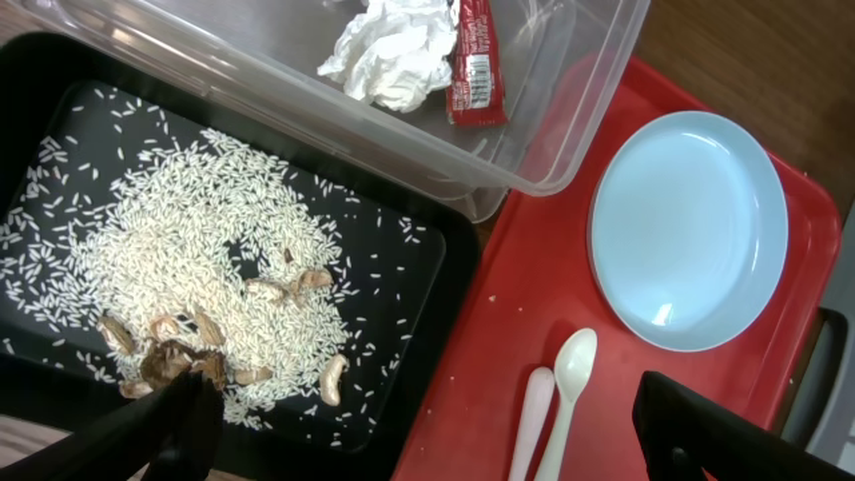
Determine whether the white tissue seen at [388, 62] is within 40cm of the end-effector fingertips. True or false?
True.
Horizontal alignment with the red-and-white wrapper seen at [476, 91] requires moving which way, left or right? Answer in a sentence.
For alignment with the red-and-white wrapper seen at [476, 91], the direction of travel is right.
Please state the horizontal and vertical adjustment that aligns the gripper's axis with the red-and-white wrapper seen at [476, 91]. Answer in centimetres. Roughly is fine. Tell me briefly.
It's 3cm to the right and 4cm up.
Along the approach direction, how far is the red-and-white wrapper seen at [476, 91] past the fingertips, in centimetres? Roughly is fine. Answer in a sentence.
Moving straight along its axis, the tool tip reaches the level of the red-and-white wrapper seen at [476, 91] after 22cm.
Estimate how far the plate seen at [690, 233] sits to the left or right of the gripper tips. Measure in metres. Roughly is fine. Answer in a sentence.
Measured left/right from the fingertips, the plate seen at [690, 233] sits 0.22m to the right.
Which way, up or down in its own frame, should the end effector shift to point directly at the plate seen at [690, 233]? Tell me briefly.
It's down in the gripper's frame.
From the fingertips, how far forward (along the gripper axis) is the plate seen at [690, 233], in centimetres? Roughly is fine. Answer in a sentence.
The along-axis distance from the fingertips to the plate seen at [690, 233] works out to 25cm.
